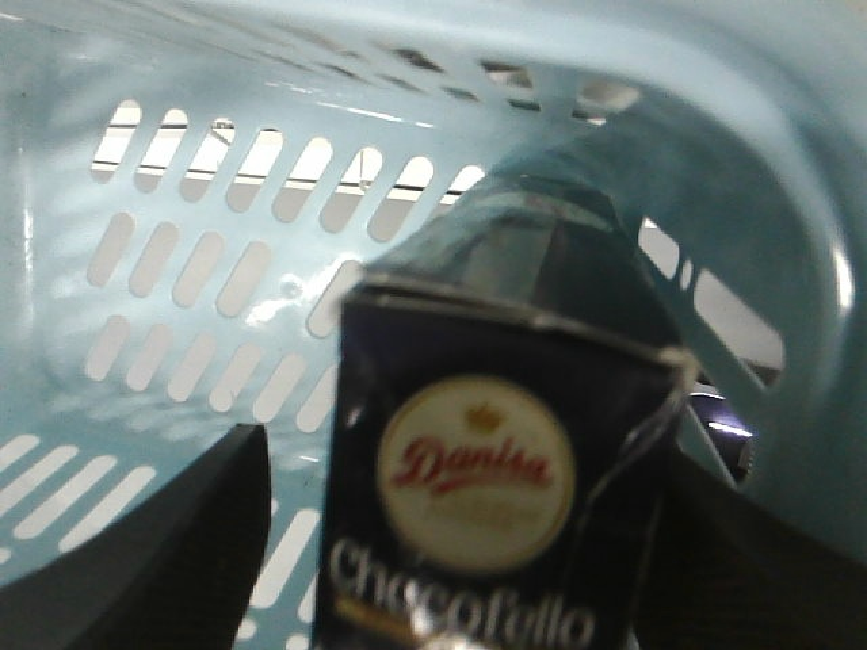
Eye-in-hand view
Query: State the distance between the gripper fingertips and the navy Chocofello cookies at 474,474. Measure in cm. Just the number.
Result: 4.5
